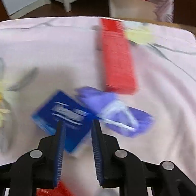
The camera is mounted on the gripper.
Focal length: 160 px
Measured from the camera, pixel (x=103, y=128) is 19.3 cm away.
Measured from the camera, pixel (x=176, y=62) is 23.1 cm away.
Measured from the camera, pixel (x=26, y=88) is 23.4 cm away.
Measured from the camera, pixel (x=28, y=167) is 6.5 cm away.
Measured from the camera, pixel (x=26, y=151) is 18.1 cm away.
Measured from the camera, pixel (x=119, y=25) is 24.3 cm away.
